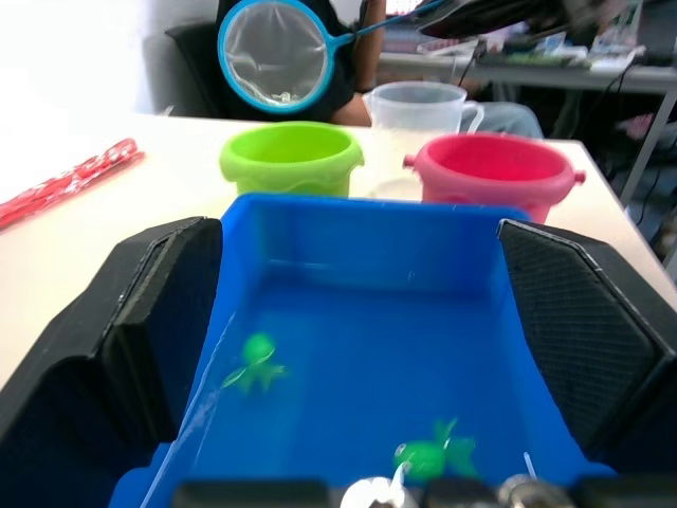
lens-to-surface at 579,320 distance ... 69mm
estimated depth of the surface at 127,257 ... 68mm
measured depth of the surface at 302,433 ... 220mm
